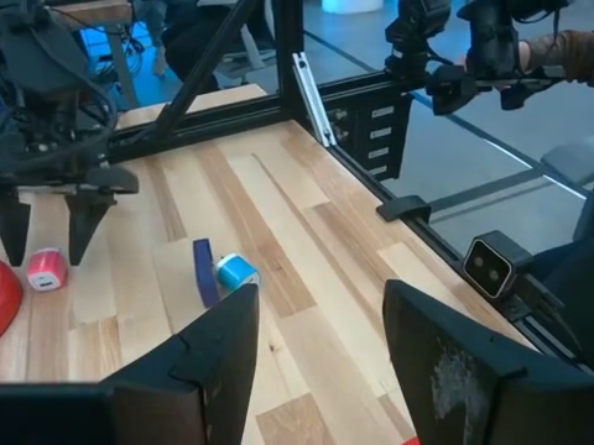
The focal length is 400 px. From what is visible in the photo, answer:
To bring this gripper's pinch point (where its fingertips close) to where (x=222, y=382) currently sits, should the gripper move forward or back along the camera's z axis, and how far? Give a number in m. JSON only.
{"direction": "back", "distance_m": 0.043}

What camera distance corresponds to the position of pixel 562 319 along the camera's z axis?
323 millimetres

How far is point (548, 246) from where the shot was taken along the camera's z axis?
1623mm

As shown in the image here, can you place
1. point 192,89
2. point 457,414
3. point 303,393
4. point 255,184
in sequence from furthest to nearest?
point 192,89 > point 255,184 > point 303,393 > point 457,414

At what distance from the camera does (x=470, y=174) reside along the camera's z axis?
2048 millimetres

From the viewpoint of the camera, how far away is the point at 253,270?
376 millimetres

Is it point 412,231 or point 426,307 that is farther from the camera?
point 412,231

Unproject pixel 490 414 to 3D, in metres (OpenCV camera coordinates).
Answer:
(0.029, 0.029, 0.061)

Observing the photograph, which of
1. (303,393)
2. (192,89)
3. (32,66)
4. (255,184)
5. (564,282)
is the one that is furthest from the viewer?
(564,282)

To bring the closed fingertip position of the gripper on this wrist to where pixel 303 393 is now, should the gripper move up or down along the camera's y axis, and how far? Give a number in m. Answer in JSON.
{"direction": "down", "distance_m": 0.113}

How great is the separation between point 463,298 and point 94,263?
38.1 centimetres

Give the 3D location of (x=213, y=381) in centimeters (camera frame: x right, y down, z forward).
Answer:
(-1.3, 2.5, 6.2)

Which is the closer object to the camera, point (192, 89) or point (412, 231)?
point (412, 231)

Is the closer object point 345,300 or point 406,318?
point 406,318

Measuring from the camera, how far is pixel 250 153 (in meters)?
0.602

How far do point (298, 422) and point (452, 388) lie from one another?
253 mm

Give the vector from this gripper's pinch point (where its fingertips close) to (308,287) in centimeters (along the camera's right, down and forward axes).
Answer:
(0.3, 4.4, 28.4)

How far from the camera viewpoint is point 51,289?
40.5 centimetres

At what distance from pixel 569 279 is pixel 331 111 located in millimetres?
540

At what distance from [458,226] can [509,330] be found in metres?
1.481

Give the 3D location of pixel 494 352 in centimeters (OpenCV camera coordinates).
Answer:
(3.3, 2.2, 6.7)

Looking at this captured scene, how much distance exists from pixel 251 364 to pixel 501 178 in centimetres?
218.3

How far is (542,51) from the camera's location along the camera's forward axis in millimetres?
578

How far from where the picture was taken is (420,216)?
47.5 cm

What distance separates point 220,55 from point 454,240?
1360mm

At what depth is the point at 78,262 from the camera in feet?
1.338

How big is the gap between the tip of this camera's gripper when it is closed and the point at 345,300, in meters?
0.277
